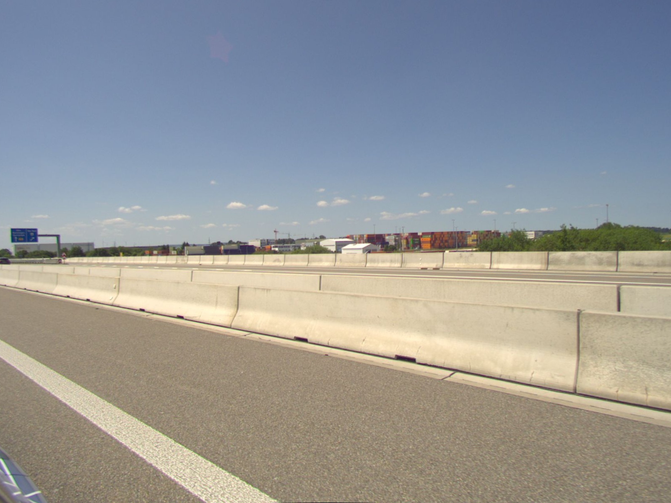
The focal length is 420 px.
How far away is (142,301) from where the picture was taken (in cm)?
1095

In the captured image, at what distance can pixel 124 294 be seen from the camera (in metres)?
11.9

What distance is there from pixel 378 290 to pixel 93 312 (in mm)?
7872

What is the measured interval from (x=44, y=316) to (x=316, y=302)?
8109mm

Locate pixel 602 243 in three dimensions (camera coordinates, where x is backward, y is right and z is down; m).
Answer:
(-68.05, 42.98, -1.18)

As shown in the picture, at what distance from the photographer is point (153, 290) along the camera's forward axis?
10.7m

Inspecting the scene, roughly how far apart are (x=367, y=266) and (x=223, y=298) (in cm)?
2649

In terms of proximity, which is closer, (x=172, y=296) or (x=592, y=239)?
(x=172, y=296)

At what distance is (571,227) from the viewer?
2938 inches

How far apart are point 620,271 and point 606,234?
54.9m

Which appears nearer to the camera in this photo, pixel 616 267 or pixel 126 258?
pixel 616 267

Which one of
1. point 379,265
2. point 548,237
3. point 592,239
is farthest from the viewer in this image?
point 548,237

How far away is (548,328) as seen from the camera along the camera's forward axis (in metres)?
4.54

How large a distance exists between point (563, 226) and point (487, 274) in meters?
53.3

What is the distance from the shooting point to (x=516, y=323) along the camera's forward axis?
4.77 m

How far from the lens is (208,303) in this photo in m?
8.94

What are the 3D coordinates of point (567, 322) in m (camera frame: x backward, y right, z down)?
(-4.42, 2.43, 0.72)

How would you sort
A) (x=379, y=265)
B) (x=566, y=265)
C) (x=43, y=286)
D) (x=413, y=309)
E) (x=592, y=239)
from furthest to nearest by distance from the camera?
(x=592, y=239)
(x=379, y=265)
(x=566, y=265)
(x=43, y=286)
(x=413, y=309)

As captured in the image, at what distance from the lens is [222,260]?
50139mm

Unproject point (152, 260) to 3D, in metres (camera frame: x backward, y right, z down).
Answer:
(-65.96, -29.13, 1.31)

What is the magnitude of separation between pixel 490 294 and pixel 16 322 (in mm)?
10353

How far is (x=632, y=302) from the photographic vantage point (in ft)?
19.7

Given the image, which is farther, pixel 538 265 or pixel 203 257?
pixel 203 257
